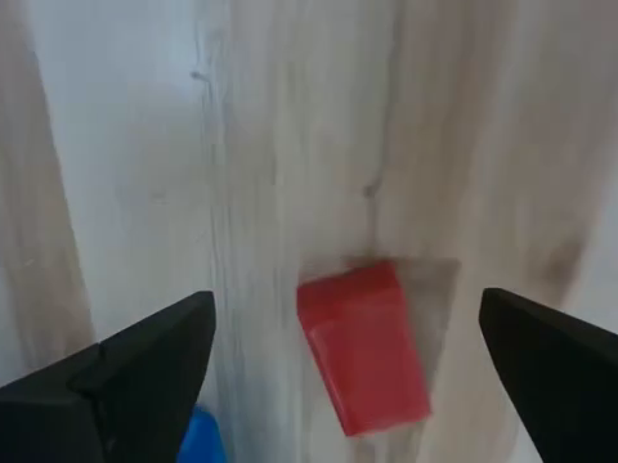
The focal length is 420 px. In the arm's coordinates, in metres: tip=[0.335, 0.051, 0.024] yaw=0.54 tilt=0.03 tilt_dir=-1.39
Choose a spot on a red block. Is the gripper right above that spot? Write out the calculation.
Red block: pixel (363, 346)
Spot straight below the gripper: (346, 254)
Gap right in the image ~ 0.005 m
Gap up in the image ~ -0.025 m
Image right, in the arm's axes = (cos(yaw), sin(yaw)) = (cos(0.54), sin(0.54)) = (0.858, 0.514)
Image up, in the arm's axes = (-sin(yaw), cos(yaw)) = (-0.514, 0.858)
Move = gap right * image right + gap up * image up = 0.005 * (0.858, 0.514) + (-0.025) * (-0.514, 0.858) = (0.017, -0.019) m
New position = tip + move = (0.335, 0.051) + (0.017, -0.019) = (0.352, 0.032) m
Length of the move = sqrt(0.017**2 + (-0.019)**2) = 0.025 m
Lined up (within 0.02 m)? 0.025 >= 0.02, so no
